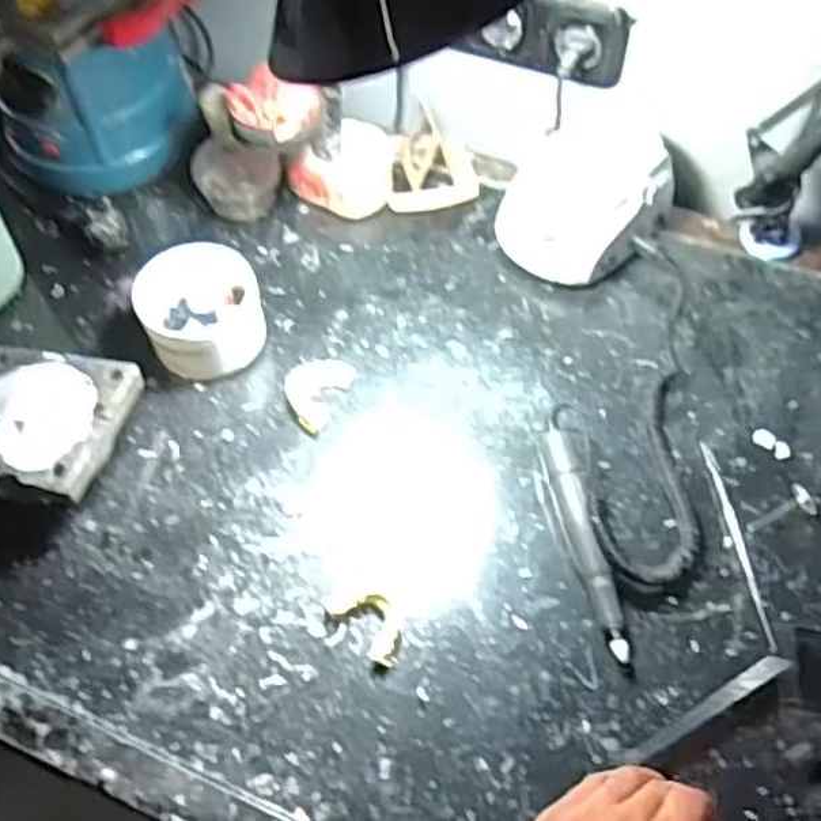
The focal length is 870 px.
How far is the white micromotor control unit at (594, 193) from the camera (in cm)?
75.7
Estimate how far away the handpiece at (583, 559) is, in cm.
61.1
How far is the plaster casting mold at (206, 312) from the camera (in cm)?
70.5
